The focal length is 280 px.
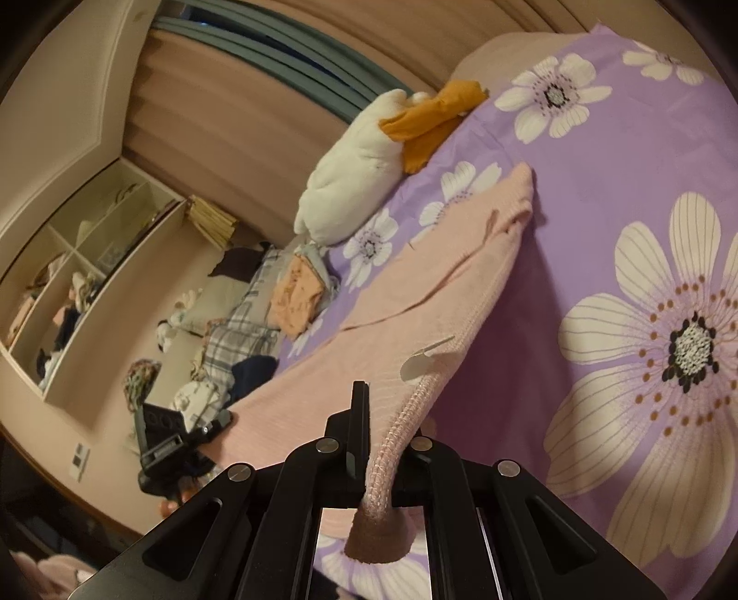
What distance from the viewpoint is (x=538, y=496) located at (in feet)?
0.175

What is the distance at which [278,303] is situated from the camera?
3.106 feet

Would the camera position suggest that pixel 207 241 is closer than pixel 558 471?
No

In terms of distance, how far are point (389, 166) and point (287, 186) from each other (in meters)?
1.169

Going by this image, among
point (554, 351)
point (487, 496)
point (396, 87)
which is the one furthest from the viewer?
point (396, 87)

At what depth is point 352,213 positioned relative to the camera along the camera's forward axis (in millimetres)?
716

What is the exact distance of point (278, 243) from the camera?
6.248 feet

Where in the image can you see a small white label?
[420,359]

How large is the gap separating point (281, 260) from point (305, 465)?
4.951 ft

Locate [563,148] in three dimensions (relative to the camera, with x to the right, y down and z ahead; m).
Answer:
(0.281, -0.245, 0.285)

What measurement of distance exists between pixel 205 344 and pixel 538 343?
56.84 inches

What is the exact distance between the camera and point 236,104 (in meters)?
1.126

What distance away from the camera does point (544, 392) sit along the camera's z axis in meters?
0.186

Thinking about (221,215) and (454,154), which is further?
(221,215)

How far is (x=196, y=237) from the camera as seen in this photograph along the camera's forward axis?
1780 mm

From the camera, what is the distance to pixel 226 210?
1738 mm

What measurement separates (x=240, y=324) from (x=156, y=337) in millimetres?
682

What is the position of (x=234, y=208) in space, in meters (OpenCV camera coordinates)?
(-0.934, -0.760, 1.718)
